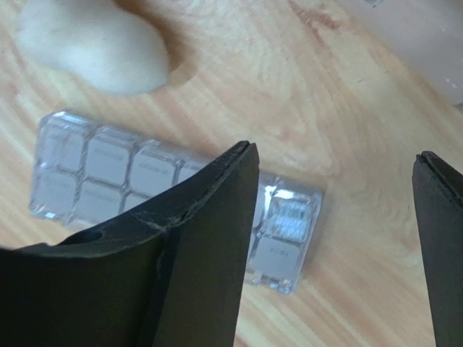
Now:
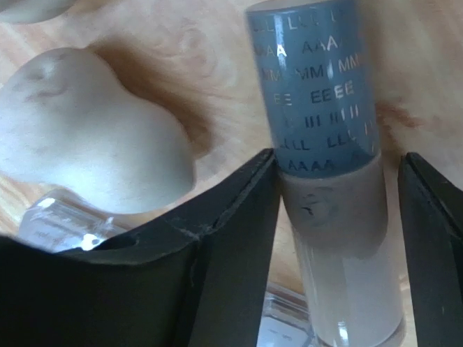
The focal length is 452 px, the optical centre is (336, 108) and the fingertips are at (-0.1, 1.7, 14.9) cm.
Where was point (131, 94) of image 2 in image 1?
[122, 9]
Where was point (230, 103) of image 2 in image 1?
[196, 20]
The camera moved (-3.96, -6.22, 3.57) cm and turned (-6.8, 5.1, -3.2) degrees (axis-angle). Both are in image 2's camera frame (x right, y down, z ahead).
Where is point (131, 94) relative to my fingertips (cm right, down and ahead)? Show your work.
Same point in image 1: (122, 9)
Lens distortion: small
With the camera's turn undone = (122, 9) rotated by (6.8, -5.1, 3.2) degrees = (69, -70)
Shift in y = -70 - 94 = -164 px
Pixels from centre = -70 - 108 = -178 px
Depth = (focal length × move down - pixels from centre × move ahead) / shift = (452 × (-6.22) - (-178) × 3.57) / (-164) = (-2811.44 - (-635.46)) / (-164) = -2175.98 / (-164) = 13.3 cm
Right of the camera = (x - centre x) × depth / focal length = (131 - 336) × 13.3 / 452 = -6.0 cm
Down from the camera = (y - centre y) × depth / focal length = (94 - 108) × 13.3 / 452 = -0.4 cm
Offset = (right, down, depth) - fingertips = (-6.0, -0.4, 13.3) - (-0.1, 1.7, 14.9) = (-5.9, -2.1, -1.6) cm
Would closing now pinch that exact spot? no
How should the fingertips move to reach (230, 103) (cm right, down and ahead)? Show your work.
Same point in image 1: (196, 20)
Lens distortion: small
With the camera's turn undone = (196, 20) rotated by (6.8, -5.1, 3.2) degrees = (152, -51)
Shift in y = -51 - 103 = -154 px
Pixels from centre = -51 - 108 = -159 px
Depth = (focal length × move down - pixels from centre × move ahead) / shift = (452 × (-6.22) - (-159) × 3.57) / (-154) = (-2811.44 - (-567.63)) / (-154) = -2243.81 / (-154) = 14.6 cm
Right of the camera = (x - centre x) × depth / focal length = (230 - 336) × 14.6 / 452 = -3.4 cm
Down from the camera = (y - centre y) × depth / focal length = (103 - 108) × 14.6 / 452 = -0.2 cm
Offset = (right, down, depth) - fingertips = (-3.4, -0.2, 14.6) - (-0.1, 1.7, 14.9) = (-3.3, -1.9, -0.3) cm
Would closing now pinch that exact spot? maybe
